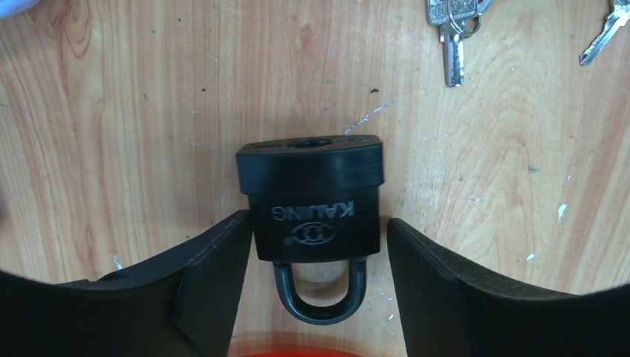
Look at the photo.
Assuming grippers parked at each side edge of the image and the closer one picks things up, will the right gripper pick up the key near (611, 29)?
yes
Discarding the one that sits lower in the picture, which of the key near (611, 29) or the black padlock is kept?
the key
Rotate the picture so its right edge becomes the top. Is the black padlock now below or above the key near (611, 29)?
below
With scissors working up from the picture's bottom, which of the key near (611, 29) or the black padlock do they reach first?
the black padlock
